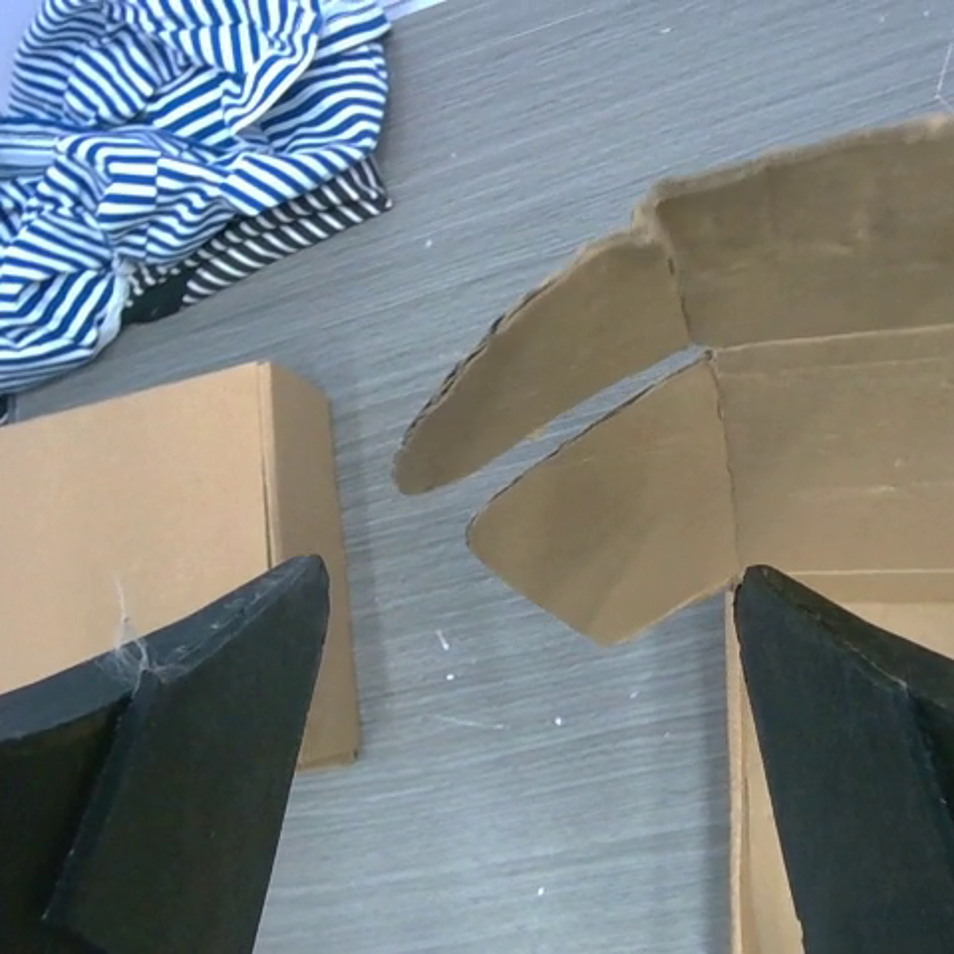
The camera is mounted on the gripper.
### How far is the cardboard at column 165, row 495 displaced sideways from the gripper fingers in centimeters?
16.7 cm to the left

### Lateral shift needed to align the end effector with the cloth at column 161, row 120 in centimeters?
20.6 cm to the left

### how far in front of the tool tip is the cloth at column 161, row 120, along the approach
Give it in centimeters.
34.1 cm

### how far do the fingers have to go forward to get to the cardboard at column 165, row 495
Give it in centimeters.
13.7 cm

